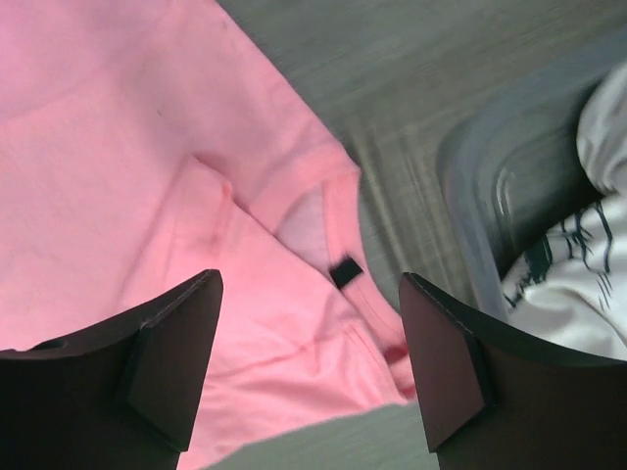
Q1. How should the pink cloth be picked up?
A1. Pinch a raised fold gently

Q2. What is the depth gap between the gripper fingertips and the spot at (x=342, y=217), along the approach direction only? Report lengths in metres. Round it.
A2. 0.09 m

Q3. The spot at (x=342, y=217), left of the hand or right of it?
A3. Right

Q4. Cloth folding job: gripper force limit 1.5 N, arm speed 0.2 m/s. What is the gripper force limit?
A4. 1.5 N

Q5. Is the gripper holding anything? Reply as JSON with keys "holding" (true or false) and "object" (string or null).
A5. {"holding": false, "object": null}

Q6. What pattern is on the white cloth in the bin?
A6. dark markings on white

